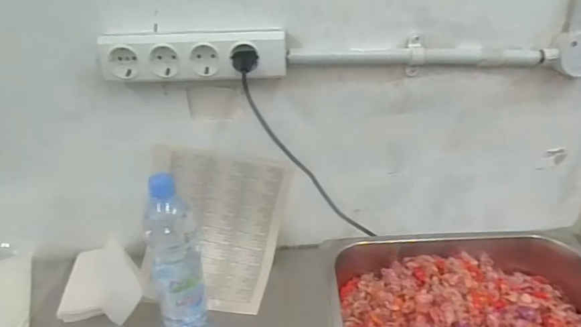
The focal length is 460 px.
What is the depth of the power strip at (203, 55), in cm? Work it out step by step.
Edge pixels: (99, 58), (286, 52)
Actual span ≈ 24.6 cm
Span in the image = √((286 - 99)² + (58 - 52)²) = 187 px
Depth = focal length × actual span / span in the image = 460 × 24.6 / 187 = 60.5 cm
